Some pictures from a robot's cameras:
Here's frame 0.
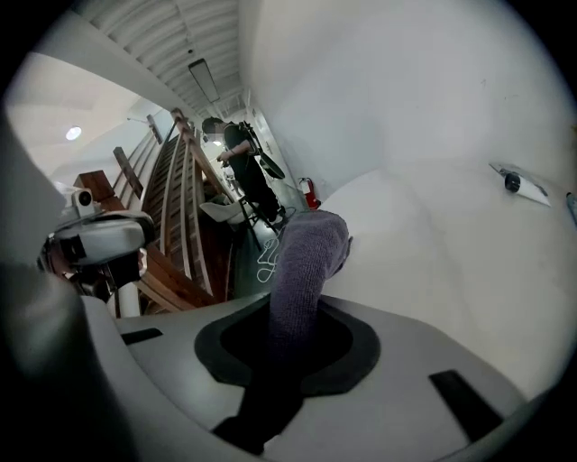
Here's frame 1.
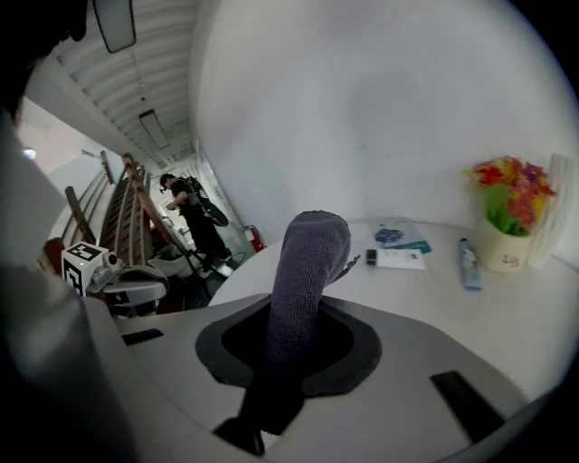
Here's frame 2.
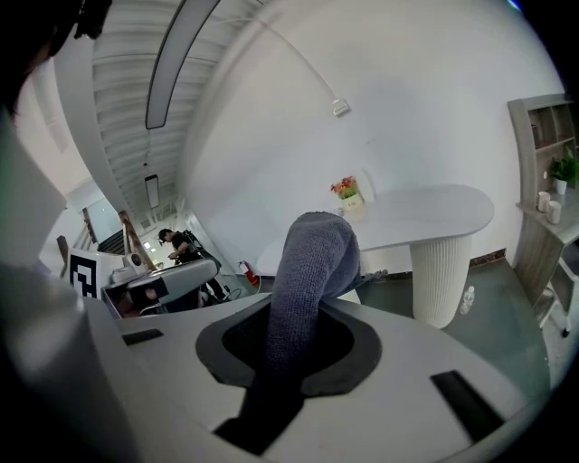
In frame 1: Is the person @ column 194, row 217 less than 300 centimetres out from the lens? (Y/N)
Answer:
Y
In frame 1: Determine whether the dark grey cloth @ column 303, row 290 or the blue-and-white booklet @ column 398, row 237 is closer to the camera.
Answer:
dark grey cloth
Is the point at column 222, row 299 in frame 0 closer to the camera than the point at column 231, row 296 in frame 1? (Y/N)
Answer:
N
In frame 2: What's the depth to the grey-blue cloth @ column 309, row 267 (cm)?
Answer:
9
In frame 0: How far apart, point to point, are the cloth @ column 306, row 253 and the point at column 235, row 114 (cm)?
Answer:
435
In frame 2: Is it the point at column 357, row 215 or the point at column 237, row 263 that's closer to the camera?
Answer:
point at column 357, row 215
